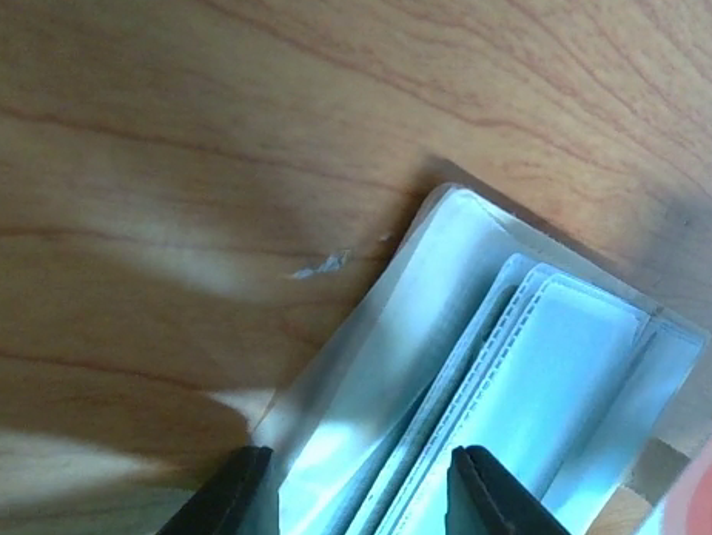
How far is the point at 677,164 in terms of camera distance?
0.14 meters

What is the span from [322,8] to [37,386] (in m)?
0.05

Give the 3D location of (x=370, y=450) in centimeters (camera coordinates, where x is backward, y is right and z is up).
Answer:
(-10.2, 0.2, -3.1)

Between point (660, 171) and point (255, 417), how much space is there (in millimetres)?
106

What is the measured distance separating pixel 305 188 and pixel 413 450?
54mm

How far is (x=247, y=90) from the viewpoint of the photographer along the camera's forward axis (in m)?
0.07

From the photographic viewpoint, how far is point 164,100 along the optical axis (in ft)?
0.20

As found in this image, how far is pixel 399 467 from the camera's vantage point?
10.8 cm

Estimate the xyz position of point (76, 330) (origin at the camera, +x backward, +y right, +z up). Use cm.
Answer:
(-6.7, -3.1, -0.7)

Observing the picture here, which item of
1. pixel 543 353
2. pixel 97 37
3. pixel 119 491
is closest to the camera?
pixel 97 37

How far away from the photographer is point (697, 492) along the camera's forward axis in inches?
4.94

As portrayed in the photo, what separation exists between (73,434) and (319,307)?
3.6 cm

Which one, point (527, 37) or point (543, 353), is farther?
point (543, 353)

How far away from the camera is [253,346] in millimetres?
85

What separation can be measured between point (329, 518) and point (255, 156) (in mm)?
65

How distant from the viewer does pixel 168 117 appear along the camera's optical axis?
0.207ft

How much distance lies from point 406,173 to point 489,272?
0.079ft

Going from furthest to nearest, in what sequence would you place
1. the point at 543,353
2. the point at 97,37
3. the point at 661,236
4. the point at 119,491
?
the point at 661,236 > the point at 543,353 > the point at 119,491 > the point at 97,37

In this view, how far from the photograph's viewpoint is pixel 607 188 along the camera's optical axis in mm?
126

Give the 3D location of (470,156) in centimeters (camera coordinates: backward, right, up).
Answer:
(-9.5, 1.8, 1.8)

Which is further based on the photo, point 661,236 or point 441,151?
point 661,236

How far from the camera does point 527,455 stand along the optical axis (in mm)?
132

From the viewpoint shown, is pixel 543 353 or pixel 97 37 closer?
pixel 97 37
